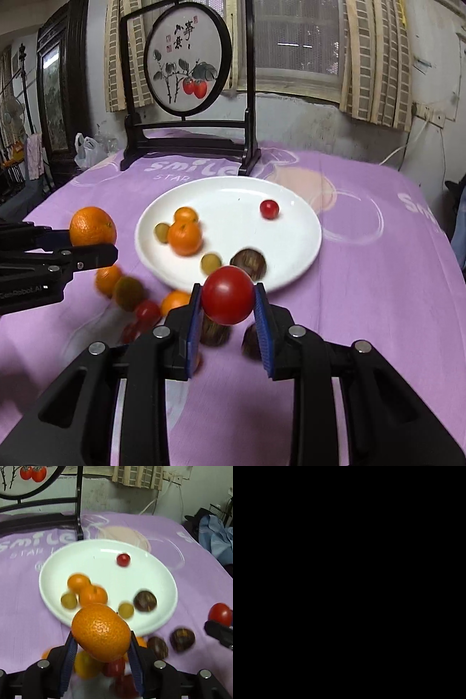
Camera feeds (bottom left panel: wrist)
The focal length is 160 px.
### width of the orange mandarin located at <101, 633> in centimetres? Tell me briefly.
The estimated width of the orange mandarin located at <101, 633> is 4.2cm.

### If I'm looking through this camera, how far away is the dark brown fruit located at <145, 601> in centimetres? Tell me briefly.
The estimated depth of the dark brown fruit located at <145, 601> from the camera is 25.2cm.

